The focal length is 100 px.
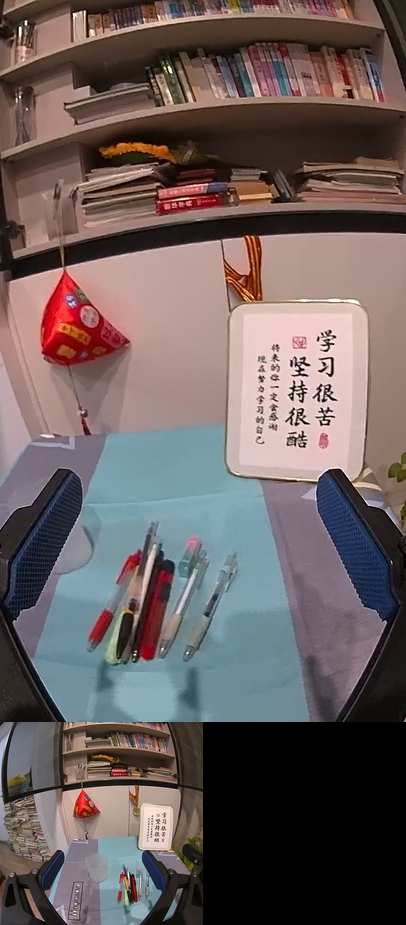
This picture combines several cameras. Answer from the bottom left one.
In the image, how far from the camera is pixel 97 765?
0.666 m

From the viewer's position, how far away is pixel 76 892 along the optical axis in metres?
0.271

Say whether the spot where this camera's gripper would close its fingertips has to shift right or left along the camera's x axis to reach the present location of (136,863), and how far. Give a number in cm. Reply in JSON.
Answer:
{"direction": "right", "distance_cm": 14.9}

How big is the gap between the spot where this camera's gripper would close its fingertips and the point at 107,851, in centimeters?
37.4

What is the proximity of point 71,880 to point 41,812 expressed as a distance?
620mm

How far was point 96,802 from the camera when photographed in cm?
71.9

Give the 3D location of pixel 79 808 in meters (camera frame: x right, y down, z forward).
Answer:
(-0.135, -0.095, 0.588)

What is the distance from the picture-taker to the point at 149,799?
0.692 metres

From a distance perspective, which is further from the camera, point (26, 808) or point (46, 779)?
point (26, 808)

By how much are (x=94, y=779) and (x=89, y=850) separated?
501 mm

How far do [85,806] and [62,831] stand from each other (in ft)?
1.068

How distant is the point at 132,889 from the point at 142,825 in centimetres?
31.2

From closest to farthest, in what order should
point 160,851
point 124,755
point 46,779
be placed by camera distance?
1. point 160,851
2. point 46,779
3. point 124,755

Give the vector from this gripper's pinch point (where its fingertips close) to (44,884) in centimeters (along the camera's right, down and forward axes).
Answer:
(-5.2, 1.5, -7.3)

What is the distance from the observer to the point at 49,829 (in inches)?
29.74

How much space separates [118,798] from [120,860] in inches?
18.33

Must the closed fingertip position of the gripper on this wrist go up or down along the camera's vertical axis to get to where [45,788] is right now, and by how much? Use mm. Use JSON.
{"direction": "up", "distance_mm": 237}

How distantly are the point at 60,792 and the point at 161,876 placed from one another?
781mm

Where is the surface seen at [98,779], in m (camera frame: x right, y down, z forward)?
(-0.025, -0.328, 0.668)

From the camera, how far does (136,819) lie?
767mm

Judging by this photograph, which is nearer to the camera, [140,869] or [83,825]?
[140,869]

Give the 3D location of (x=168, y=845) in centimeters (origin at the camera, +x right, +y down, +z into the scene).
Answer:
(35.2, 11.7, 41.0)

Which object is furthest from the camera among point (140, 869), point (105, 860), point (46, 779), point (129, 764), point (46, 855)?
point (46, 855)

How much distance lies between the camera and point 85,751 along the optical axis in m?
0.619

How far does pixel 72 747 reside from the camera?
61.4 centimetres

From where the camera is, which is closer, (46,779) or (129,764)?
(46,779)

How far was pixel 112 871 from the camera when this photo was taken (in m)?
0.362
